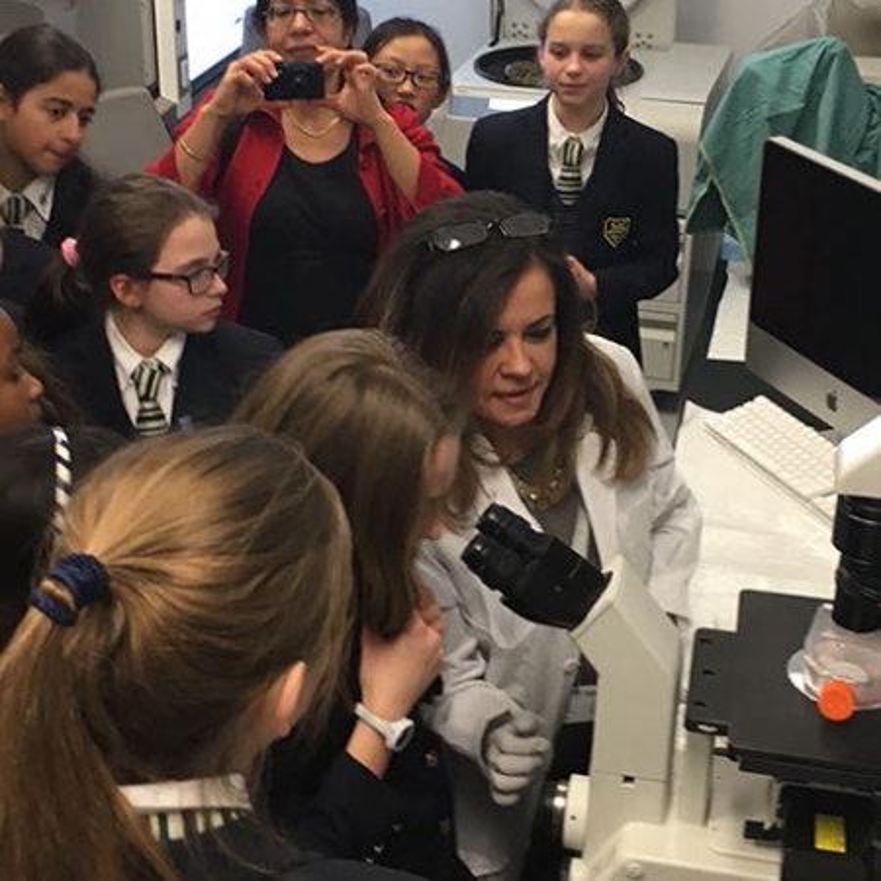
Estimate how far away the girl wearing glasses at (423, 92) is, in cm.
251.8
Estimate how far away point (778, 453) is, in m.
1.983
